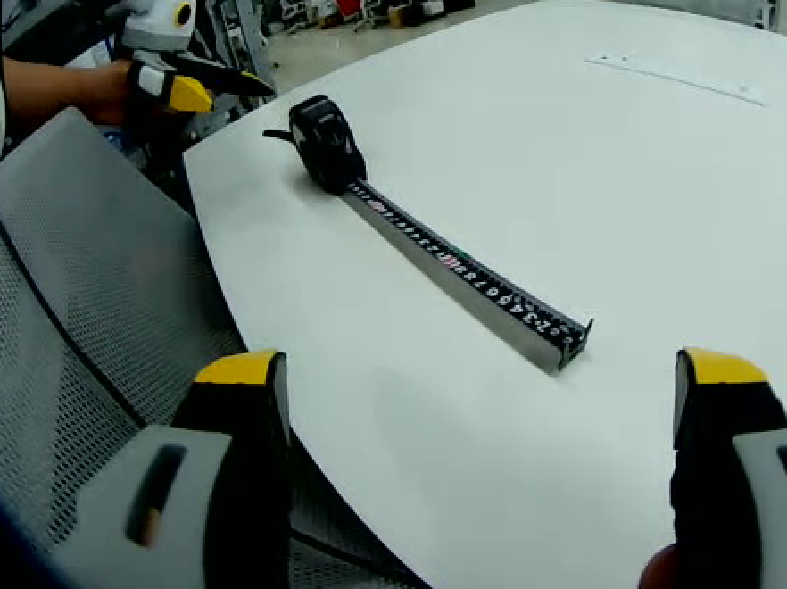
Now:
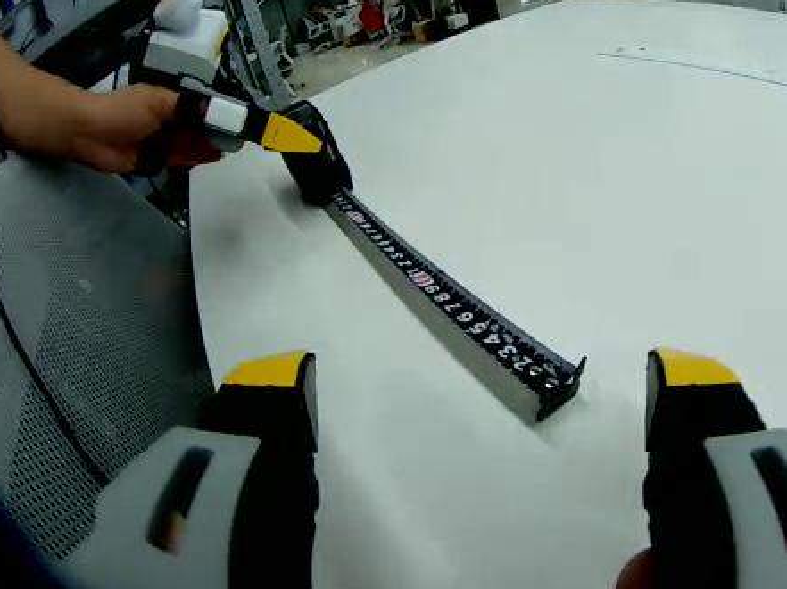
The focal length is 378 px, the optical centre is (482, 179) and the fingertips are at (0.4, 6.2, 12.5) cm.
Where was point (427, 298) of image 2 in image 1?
[458, 278]
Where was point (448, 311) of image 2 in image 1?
[477, 287]
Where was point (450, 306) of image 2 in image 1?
[478, 283]
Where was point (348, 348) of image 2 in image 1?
[375, 329]
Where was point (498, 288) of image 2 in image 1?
[514, 268]
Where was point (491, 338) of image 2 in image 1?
[516, 307]
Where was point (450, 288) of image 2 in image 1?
[476, 268]
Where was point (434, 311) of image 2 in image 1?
[464, 288]
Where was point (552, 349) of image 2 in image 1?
[565, 315]
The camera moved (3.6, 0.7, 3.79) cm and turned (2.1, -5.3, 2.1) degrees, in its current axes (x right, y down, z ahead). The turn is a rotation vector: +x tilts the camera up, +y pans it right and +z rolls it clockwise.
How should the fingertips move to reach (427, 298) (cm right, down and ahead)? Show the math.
In image 1: (458, 278)
Lens distortion: small
Corrected for the turn = (458, 278) rotated by (-2.1, 5.3, -2.1) degrees = (497, 293)
Parallax in x = 497 - 427 = 70 px
Pixels from centre = 497 - 482 = 15 px
Depth = (focal length × move right - pixels from centre × move ahead) / parallax = (378 × 3.6 - 15 × 3.79) / 70 = (1360.8 - 56.85) / 70 = 1303.95 / 70 = 18.6 cm
Right of the camera ≈ -2.8 cm
Down from the camera ≈ 6.1 cm
From the fingertips = (right, down, depth) - fingertips = (-2.8, 6.1, 18.6) - (0.4, 6.2, 12.5) = (-3.2, -0.1, 6.1) cm
Between the fingers? no
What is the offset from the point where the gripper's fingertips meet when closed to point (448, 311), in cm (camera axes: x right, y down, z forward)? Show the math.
In image 1: (477, 287)
Lens distortion: small
Corrected for the turn = (477, 287) rotated by (-2.1, 5.3, -2.1) degrees = (516, 302)
Parallax in x = 516 - 448 = 68 px
Pixels from centre = 516 - 482 = 34 px
Depth = (focal length × move right - pixels from centre × move ahead) / parallax = (378 × 3.6 - 34 × 3.79) / 68 = (1360.8 - 128.86) / 68 = 1231.94 / 68 = 18.1 cm
Right of the camera ≈ -1.7 cm
Down from the camera ≈ 6.6 cm
From the fingertips = (right, down, depth) - fingertips = (-1.7, 6.6, 18.1) - (0.4, 6.2, 12.5) = (-2.1, 0.4, 5.6) cm
Between the fingers? no
